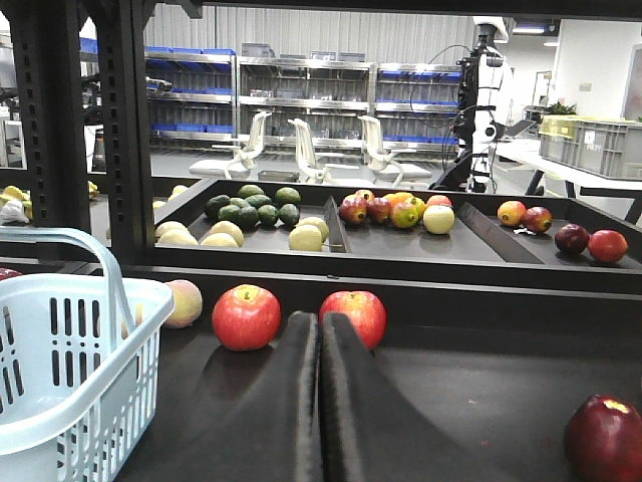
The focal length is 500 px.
> Tell me whether the handle located at (47, 235) is left or right of the end effector.
left
> How far ahead along the tool axis is the handle located at (47, 235) from the TCP? A rough figure will do.
28 centimeters
